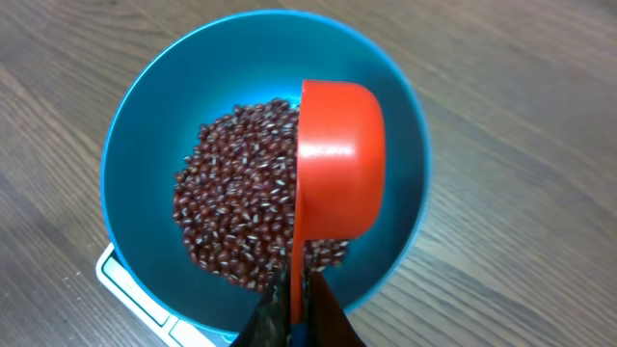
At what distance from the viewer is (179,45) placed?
17.5 centimetres

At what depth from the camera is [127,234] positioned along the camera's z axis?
0.16m

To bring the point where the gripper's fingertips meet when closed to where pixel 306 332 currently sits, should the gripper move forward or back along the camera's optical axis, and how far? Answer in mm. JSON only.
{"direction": "back", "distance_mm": 20}

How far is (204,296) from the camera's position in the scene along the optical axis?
0.17 m

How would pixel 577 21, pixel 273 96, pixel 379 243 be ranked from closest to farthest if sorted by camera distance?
pixel 379 243 → pixel 273 96 → pixel 577 21

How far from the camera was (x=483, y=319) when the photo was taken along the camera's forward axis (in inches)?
8.93

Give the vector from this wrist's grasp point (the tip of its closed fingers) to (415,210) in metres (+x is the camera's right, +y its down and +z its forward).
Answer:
(0.052, -0.016, 0.054)

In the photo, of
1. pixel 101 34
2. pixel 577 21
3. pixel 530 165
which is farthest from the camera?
pixel 101 34

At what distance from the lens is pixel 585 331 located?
0.22 m

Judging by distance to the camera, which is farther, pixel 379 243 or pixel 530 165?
pixel 530 165

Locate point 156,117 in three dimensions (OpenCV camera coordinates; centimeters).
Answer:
(-9.2, -3.3, 19.1)

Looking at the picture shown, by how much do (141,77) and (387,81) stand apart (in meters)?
0.14

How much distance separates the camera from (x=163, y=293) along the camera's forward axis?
0.15m

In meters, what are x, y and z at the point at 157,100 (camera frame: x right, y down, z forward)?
(-0.089, -0.043, 0.187)

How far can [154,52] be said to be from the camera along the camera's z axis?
0.975ft

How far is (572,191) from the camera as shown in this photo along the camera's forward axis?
0.24 m

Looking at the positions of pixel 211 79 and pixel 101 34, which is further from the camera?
pixel 101 34

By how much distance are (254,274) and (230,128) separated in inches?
4.01

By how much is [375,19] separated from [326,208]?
0.819 ft

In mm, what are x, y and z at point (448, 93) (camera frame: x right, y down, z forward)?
(122, -66, 267)

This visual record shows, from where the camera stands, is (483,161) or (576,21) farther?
(576,21)

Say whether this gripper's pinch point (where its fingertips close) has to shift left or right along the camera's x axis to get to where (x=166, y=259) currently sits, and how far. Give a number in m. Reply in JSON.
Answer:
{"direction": "left", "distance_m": 0.077}

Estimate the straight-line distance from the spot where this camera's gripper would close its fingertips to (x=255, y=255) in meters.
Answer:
0.10

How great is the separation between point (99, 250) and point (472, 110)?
33.5 centimetres

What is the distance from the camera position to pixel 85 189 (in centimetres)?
27.2

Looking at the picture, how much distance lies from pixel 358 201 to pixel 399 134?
8.9 centimetres

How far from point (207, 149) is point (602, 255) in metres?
0.30
